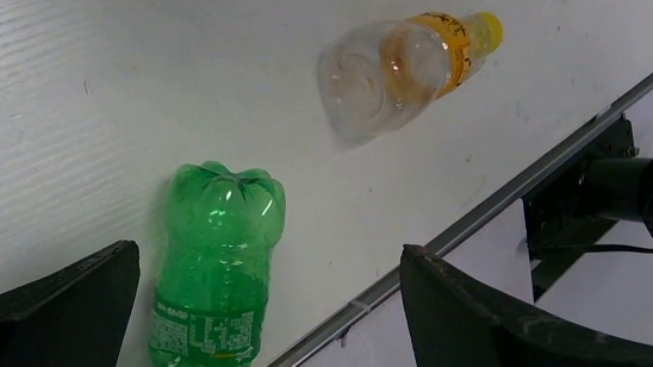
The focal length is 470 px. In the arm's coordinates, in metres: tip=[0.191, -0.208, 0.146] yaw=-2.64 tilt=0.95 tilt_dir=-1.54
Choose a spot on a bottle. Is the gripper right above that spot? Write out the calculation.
Bottle: at (225, 216)
Where the gripper would land: (170, 222)
Offset right in the picture ≈ 0.020 m
Offset up in the picture ≈ 0.004 m
Picture right, in the arm's axes = (cos(yaw), sin(yaw)) = (cos(-2.64), sin(-2.64)) = (-0.877, -0.481)
Picture up, in the arm's axes = (-sin(yaw), cos(yaw)) = (0.481, -0.877)
Move = offset right × picture right + offset up × picture up = 0.020 × (-0.877, -0.481) + 0.004 × (0.481, -0.877) = (-0.016, -0.013) m
New position = tip + move = (0.191, -0.208) + (-0.016, -0.013) = (0.175, -0.221) m
Distance to move = √((-0.016)² + (-0.013)²) = 0.021 m
Lined up (within 0.02 m)? 0.021 ≥ 0.02, so no
